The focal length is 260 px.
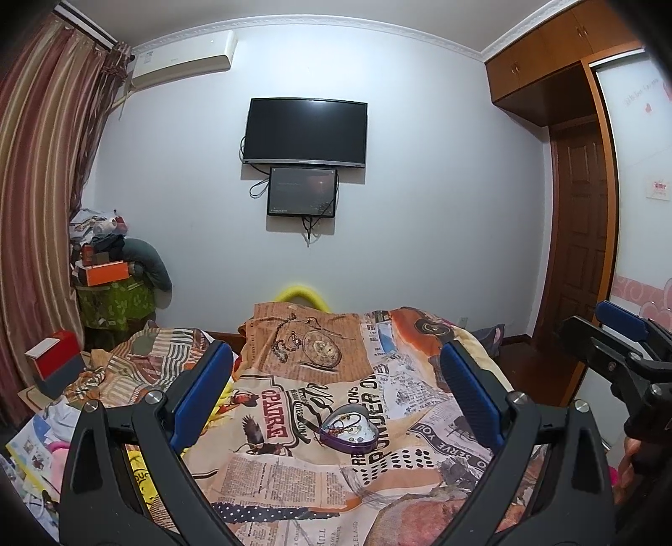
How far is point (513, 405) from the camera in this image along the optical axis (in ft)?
0.21

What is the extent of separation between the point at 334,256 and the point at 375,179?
1.804 ft

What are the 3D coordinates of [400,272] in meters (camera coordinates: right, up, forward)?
(0.425, -0.013, 1.669)

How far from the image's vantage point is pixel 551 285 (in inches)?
64.65

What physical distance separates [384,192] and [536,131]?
5.624 ft

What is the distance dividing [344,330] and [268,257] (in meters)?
0.84

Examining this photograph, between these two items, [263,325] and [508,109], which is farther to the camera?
[508,109]

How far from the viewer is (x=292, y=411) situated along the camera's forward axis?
17.31 inches

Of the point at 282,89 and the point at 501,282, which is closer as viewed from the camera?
the point at 282,89

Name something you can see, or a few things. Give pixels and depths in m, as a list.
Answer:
- wall-mounted TV [306, 132]: 1.370 m

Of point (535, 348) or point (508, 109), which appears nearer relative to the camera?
point (508, 109)

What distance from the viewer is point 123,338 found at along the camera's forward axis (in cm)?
101.8

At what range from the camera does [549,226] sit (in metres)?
1.68

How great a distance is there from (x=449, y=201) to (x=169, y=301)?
6.803ft

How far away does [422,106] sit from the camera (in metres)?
1.46

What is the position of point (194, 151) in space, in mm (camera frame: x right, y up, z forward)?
(-928, 776, 1369)

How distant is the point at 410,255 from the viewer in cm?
165.2

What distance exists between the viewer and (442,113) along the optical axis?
1.48 meters
